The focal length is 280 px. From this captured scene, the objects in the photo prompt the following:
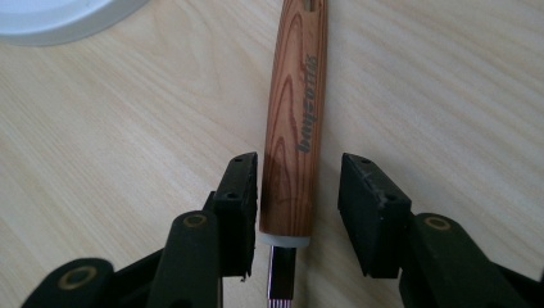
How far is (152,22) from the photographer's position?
143 mm

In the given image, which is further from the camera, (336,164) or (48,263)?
(48,263)

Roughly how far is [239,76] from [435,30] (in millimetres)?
89

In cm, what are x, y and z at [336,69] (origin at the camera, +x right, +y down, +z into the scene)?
(3.0, -3.8, 12.5)

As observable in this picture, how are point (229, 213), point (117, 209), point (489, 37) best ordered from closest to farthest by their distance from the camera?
point (229, 213), point (489, 37), point (117, 209)

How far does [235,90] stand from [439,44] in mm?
92

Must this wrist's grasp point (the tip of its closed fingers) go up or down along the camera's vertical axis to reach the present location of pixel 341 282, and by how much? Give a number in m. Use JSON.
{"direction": "down", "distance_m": 0.047}

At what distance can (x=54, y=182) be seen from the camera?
14.6cm

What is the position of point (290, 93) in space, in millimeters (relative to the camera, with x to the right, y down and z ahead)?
(8, -25, 112)

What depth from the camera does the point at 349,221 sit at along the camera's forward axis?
89 mm

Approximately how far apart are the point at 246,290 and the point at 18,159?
0.14m

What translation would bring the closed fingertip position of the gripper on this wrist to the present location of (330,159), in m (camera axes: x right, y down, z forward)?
(0.017, -0.006, 0.011)

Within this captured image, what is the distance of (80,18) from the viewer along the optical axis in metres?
0.14

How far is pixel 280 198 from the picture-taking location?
9.5 centimetres

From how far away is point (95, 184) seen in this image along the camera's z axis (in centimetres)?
14.2

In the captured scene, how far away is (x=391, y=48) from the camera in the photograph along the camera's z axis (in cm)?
12.2

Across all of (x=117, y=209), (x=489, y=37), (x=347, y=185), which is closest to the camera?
(x=347, y=185)

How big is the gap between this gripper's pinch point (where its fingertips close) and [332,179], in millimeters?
21

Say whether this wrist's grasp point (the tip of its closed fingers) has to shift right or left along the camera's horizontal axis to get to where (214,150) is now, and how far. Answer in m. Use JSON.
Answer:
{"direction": "left", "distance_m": 0.036}

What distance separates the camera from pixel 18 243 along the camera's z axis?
0.481 ft

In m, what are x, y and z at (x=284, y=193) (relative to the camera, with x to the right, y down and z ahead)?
(0.005, 0.013, 0.098)

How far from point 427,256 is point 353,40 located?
9.9cm

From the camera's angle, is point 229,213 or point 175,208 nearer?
point 229,213

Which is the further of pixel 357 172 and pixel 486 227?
pixel 486 227

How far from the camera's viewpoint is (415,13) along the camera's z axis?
12.1cm

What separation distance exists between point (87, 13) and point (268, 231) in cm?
13.9
